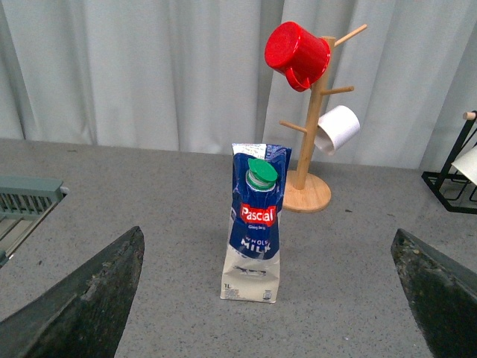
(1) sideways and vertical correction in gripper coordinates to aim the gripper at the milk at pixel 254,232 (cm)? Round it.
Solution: It's 1 centimeter right and 12 centimeters down in the gripper's frame.
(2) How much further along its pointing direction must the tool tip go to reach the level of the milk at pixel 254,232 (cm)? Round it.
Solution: The milk at pixel 254,232 is 16 centimeters ahead.
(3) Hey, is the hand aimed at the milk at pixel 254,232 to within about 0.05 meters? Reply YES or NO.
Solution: NO
